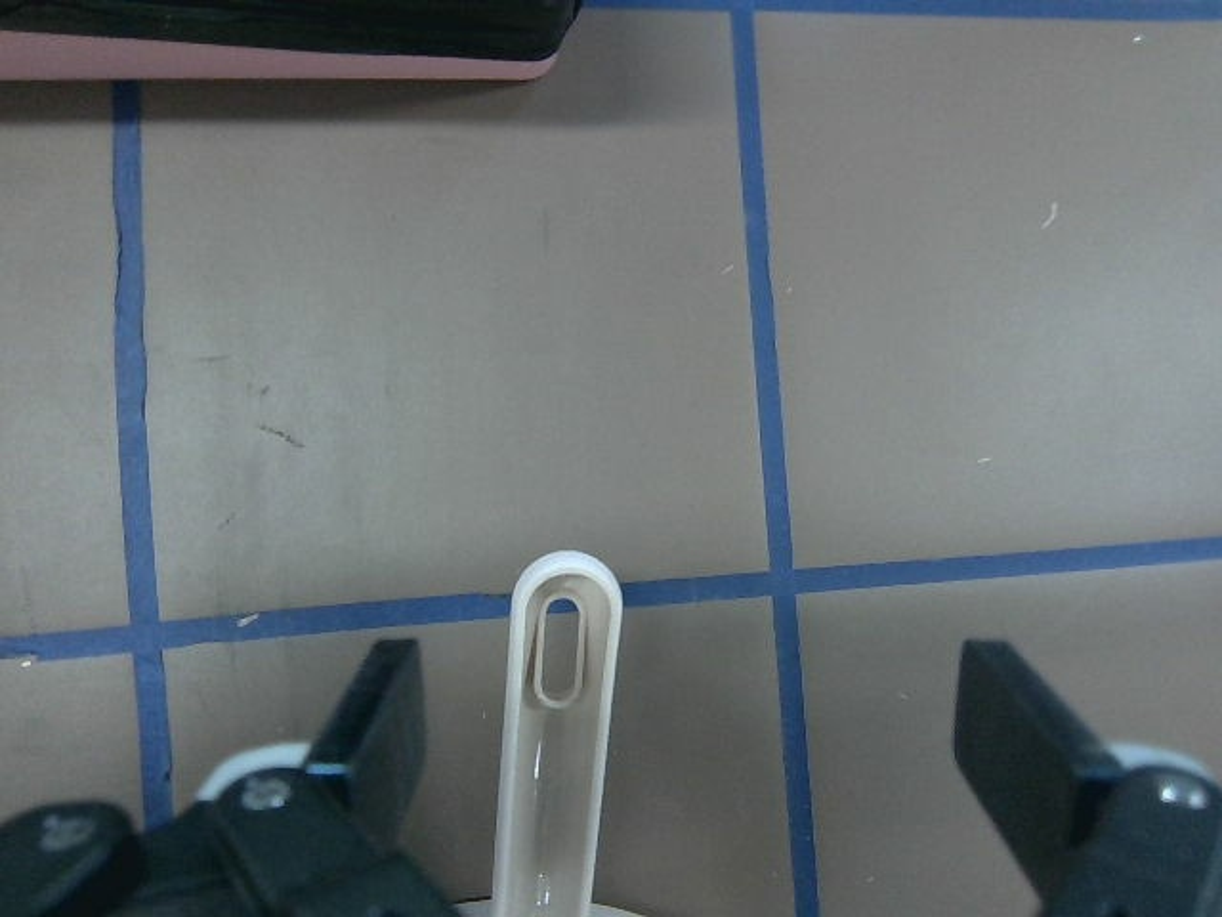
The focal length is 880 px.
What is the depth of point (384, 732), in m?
0.121
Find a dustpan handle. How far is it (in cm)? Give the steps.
Pixel: (554, 740)
Edges: (503, 732), (605, 739)
Size in pixels = sqrt((605 - 503)^2 + (739 - 732)^2) = 102 px
True size ≈ 3.9 cm
Depth = focal length * true size / size in pixels = 880 * 3.9 / 102 = 33.6 cm
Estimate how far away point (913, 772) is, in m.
0.350
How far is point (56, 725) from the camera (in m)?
0.311
